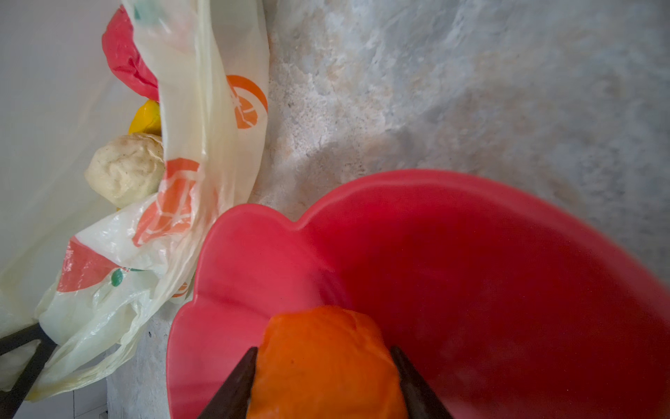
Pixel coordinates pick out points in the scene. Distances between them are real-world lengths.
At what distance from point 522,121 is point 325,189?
0.089 meters

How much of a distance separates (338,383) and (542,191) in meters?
0.088

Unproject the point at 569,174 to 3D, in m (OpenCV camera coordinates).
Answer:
(0.078, -0.014, 0.075)

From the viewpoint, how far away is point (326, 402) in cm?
6.4

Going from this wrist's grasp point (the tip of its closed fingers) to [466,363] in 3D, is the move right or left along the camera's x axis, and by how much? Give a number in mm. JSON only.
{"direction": "right", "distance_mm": 51}

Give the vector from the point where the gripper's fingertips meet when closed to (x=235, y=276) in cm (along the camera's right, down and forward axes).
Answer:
(-4.6, -2.5, 2.3)

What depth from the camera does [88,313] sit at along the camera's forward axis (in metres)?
0.184

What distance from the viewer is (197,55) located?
9.5cm

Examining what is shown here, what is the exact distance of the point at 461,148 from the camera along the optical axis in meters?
0.094

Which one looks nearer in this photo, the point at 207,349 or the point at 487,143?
the point at 487,143

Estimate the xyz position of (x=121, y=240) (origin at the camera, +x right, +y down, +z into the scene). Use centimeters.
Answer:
(-11.7, 1.1, 13.5)

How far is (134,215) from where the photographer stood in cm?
12.7

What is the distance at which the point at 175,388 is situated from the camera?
14.7cm

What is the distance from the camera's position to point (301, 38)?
0.483 ft

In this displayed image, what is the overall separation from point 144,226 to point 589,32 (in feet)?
0.617

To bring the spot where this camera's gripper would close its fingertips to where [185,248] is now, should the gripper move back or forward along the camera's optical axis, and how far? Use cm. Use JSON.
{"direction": "forward", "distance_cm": 3.6}

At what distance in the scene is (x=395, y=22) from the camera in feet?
0.362

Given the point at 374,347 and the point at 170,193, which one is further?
the point at 170,193

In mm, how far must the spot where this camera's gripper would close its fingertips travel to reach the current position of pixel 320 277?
29

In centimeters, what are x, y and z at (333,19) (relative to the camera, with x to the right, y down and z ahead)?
(0.4, -10.6, 13.2)

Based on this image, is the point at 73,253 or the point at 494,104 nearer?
the point at 494,104

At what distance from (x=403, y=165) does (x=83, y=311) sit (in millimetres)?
253

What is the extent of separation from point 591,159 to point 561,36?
39 millimetres

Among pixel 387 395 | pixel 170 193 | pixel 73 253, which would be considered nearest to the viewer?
pixel 387 395

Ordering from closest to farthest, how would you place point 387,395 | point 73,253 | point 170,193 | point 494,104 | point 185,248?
point 387,395, point 494,104, point 170,193, point 185,248, point 73,253

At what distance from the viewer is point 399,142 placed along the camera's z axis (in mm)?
109

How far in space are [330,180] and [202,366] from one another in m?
0.132
